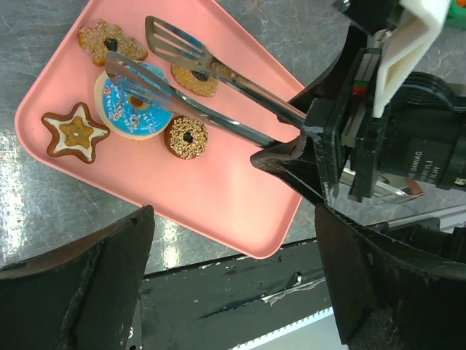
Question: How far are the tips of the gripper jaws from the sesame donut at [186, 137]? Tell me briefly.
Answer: I estimate 15.7 centimeters.

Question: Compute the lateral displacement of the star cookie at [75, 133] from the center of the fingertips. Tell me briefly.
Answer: 13.2 centimeters to the left or so.

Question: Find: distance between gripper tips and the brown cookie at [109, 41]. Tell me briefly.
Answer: The fingertips are 20.2 centimeters from the brown cookie at [109, 41].

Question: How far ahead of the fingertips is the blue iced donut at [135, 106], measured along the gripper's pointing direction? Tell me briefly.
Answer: Approx. 12.4 centimeters.

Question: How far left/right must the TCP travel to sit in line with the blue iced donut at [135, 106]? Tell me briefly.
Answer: It comes to 8.6 centimeters to the left.

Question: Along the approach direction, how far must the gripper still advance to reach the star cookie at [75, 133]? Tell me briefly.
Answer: 9.8 centimeters from the fingertips.

